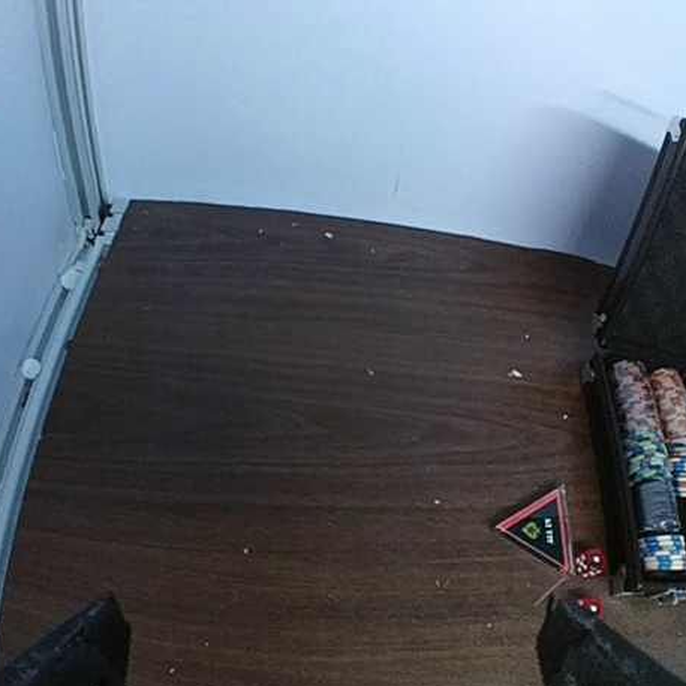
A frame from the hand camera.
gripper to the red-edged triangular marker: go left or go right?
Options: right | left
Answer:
right
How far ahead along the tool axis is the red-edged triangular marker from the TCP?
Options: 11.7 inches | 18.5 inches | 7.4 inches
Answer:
7.4 inches
